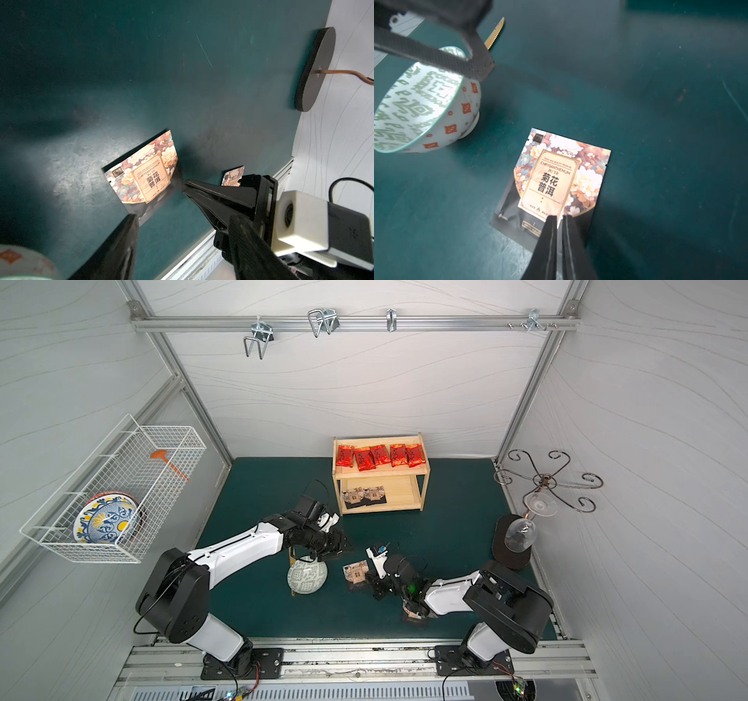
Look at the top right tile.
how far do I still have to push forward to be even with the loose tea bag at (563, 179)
Close to 4.3 centimeters.
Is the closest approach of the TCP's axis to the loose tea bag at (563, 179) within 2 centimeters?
Yes.
